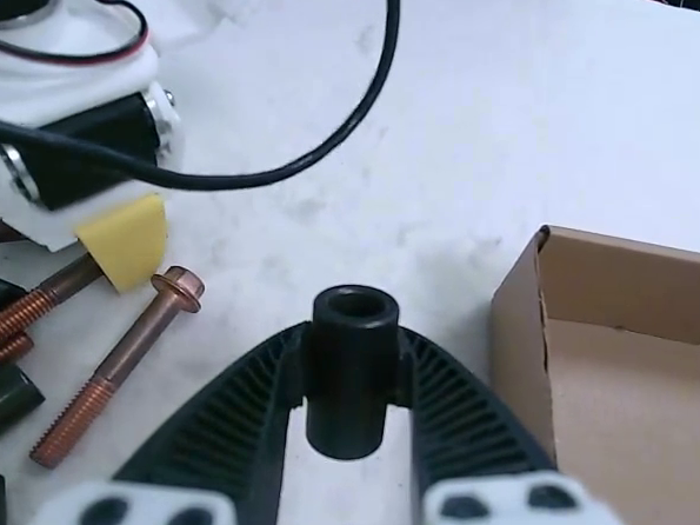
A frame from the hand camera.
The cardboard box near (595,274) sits nineteen centimetres from the camera.
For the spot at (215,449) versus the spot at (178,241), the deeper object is the spot at (178,241).
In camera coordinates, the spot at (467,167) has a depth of twenty-six centimetres.
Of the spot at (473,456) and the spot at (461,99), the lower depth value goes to the spot at (473,456).
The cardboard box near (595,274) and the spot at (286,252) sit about twelve centimetres from each other.
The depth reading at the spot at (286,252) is twenty-two centimetres.
